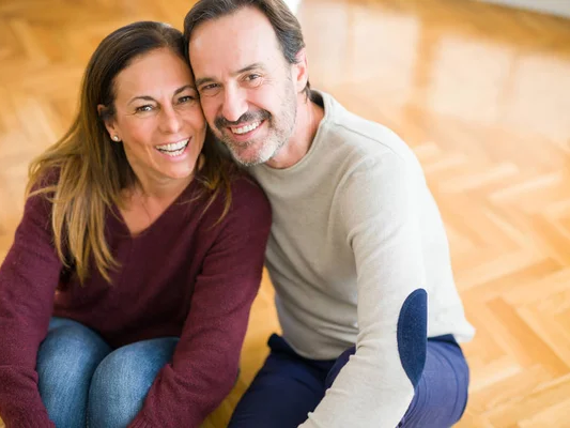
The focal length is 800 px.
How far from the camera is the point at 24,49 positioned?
3.63 meters

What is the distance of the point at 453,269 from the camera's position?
2553mm

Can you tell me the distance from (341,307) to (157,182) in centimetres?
51

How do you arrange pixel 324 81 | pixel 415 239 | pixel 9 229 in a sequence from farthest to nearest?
pixel 324 81, pixel 9 229, pixel 415 239

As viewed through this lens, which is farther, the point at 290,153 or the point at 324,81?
the point at 324,81

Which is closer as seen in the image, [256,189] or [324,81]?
[256,189]

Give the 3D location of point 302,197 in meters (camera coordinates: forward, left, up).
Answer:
(1.75, -0.04, 0.04)

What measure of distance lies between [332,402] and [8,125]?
213 cm

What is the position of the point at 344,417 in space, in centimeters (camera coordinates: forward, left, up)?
(153, -11, -39)

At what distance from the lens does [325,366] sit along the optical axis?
76.5 inches

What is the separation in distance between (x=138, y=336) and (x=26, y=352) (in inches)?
11.7

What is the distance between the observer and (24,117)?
3216mm

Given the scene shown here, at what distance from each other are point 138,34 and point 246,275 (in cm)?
56

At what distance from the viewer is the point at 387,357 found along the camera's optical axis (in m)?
1.52

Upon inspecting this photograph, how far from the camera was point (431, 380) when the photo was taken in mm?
1684

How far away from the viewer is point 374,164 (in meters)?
1.61

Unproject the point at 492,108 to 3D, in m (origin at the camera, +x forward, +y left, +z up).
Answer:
(3.28, -0.85, 0.43)

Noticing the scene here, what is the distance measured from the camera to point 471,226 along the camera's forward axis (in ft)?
8.88

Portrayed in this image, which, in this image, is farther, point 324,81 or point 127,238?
point 324,81

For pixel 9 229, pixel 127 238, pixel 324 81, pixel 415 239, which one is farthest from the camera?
pixel 324 81

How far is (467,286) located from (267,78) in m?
1.14

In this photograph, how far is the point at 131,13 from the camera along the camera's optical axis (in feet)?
12.8

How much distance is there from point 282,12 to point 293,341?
2.67ft
